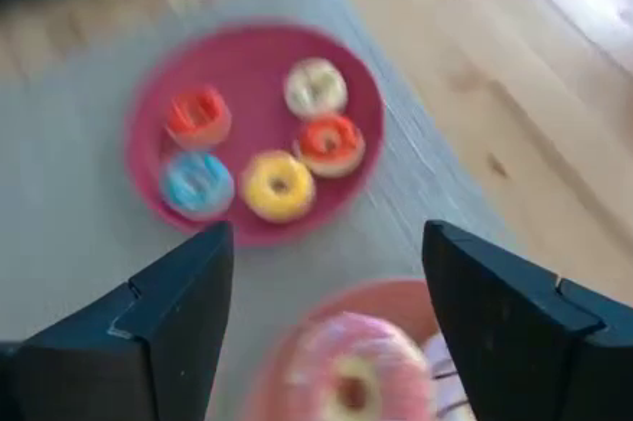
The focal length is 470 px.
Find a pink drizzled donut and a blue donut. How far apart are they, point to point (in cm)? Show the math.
Pink drizzled donut: pixel (359, 378), depth ≈ 25.0 cm
Blue donut: pixel (196, 183), depth ≈ 34.3 cm
Offset in the image plane ≈ 14.6 cm
Depth offset = 34.3 − 25.0 = 9.3 cm
Total distance = √(offset in the image plane² + depth offset²) = √(14.6² + 9.3²) = 17.3 cm
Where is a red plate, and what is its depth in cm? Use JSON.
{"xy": [241, 59], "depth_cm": 40.6}
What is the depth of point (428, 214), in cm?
33.7
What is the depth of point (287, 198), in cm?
33.3
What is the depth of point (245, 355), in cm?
30.2
